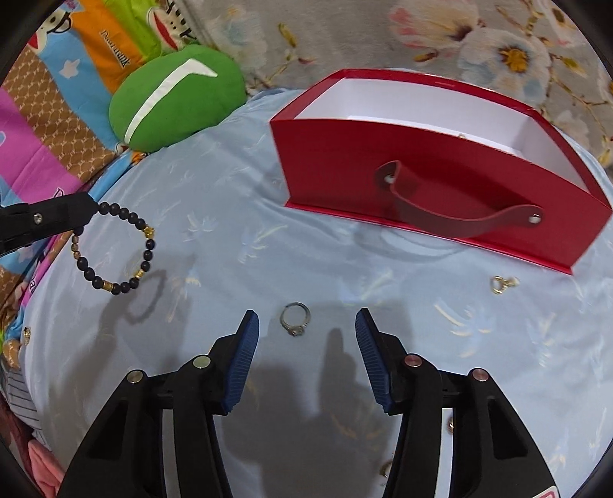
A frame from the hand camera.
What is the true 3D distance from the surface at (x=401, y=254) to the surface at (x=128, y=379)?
18.8 cm.
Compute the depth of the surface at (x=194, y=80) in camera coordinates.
40.0 cm.
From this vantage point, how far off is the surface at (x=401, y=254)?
17.8 cm.
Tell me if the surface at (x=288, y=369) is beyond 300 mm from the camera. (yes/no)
No.
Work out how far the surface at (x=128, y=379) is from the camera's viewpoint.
5.8 cm.
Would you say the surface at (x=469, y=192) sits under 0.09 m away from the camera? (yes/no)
No.
